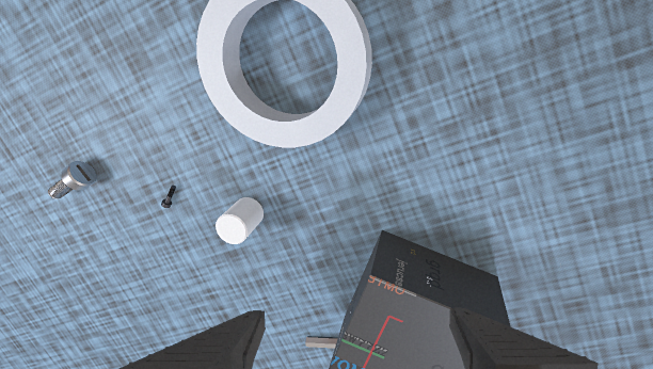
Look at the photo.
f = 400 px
- the box located at (411, 316) z distance from camera: 252 mm
- the bolt located at (168, 201) depth: 336 mm
- depth reading for point (106, 189): 354 mm
